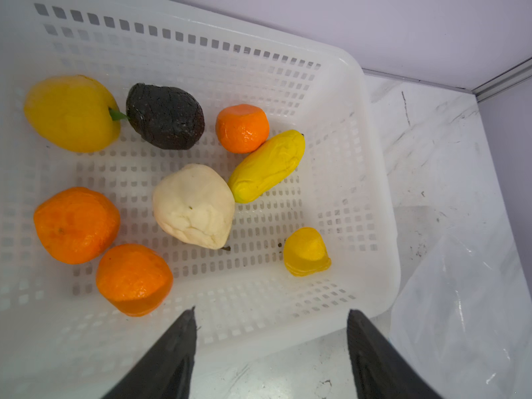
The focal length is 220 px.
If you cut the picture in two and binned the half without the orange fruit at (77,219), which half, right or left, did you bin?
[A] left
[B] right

[B]

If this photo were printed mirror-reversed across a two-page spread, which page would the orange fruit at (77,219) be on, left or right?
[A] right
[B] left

[A]

